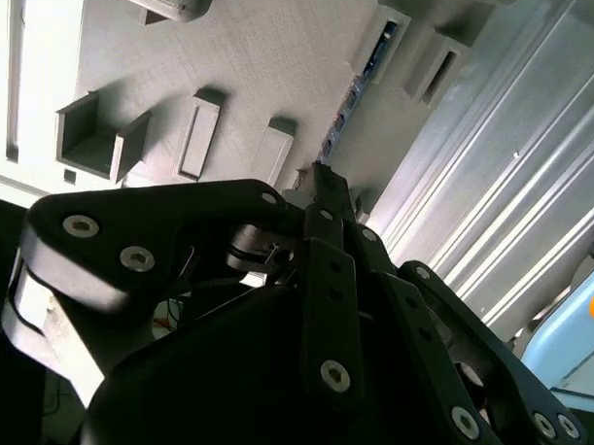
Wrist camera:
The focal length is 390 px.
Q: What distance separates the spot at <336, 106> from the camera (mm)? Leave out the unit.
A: 234
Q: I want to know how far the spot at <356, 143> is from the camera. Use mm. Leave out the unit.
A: 247
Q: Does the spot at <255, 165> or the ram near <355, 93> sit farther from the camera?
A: spot at <255, 165>
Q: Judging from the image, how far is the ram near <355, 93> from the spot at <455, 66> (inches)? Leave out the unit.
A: 2
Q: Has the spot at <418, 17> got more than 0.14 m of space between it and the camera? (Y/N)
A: Y
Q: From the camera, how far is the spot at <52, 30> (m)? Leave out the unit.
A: 0.22
